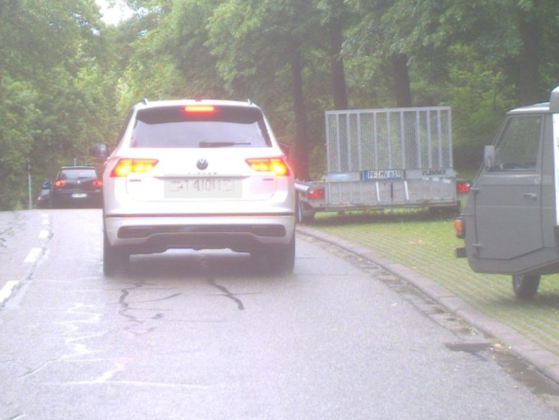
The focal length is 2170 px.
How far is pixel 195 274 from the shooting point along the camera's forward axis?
19959 millimetres

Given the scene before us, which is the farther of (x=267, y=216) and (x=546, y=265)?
(x=267, y=216)

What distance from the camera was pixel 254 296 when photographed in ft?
58.7

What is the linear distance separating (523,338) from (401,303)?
10.7ft

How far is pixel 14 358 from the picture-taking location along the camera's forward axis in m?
13.4

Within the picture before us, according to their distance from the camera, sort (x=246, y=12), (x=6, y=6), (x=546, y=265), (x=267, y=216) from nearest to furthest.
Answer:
(x=546, y=265), (x=267, y=216), (x=246, y=12), (x=6, y=6)

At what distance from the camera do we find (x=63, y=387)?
1210 cm

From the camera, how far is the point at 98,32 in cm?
7336

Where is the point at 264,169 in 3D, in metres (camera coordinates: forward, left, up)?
(19.42, 0.13, 0.36)

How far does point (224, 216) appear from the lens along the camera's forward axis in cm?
1931

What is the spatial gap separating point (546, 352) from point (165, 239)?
6.61m

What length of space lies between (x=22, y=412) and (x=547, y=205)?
5.85 meters

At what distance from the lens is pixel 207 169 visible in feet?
63.6

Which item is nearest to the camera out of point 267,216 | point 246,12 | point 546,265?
point 546,265

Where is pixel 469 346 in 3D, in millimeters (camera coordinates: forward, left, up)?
(14173, -1240, -882)

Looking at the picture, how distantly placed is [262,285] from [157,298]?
1574 mm

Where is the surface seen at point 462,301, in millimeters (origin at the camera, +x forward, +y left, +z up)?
(17104, -1436, -711)

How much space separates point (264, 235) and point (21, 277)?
105 inches

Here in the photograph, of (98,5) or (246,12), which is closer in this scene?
(246,12)

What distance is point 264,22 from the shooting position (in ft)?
161

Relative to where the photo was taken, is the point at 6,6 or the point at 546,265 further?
the point at 6,6

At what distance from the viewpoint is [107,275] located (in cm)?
2028

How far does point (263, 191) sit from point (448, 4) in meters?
22.3
